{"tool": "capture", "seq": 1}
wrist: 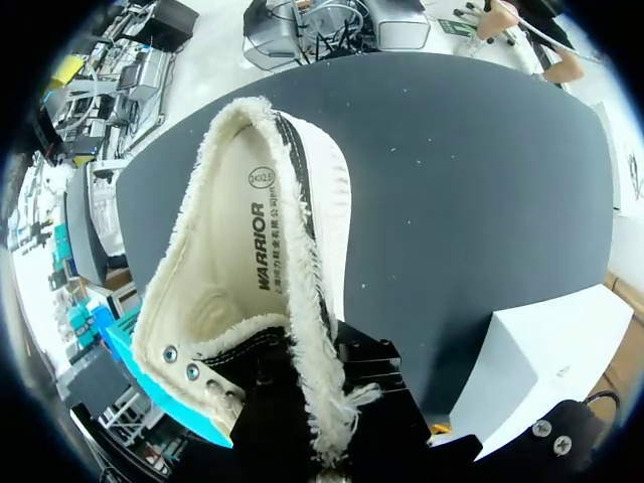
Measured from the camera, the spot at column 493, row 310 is 228 millimetres away.
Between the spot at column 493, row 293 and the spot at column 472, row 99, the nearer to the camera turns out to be the spot at column 472, row 99.
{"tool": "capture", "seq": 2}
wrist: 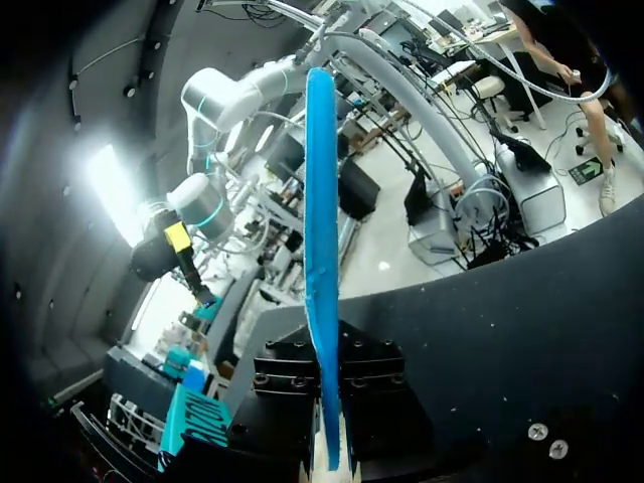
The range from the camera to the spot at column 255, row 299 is 1253 millimetres.
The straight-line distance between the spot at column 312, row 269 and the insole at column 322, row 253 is 7 millimetres.
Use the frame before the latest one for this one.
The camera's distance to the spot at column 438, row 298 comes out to 242 millimetres.
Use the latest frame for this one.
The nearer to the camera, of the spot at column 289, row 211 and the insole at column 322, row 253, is the insole at column 322, row 253.
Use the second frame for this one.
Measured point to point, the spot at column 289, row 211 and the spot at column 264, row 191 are 367 millimetres apart.
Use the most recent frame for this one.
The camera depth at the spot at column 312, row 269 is 76 millimetres.
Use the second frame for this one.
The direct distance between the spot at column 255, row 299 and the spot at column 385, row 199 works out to 1599 millimetres.
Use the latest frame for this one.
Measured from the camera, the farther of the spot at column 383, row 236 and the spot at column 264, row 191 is the spot at column 264, row 191.
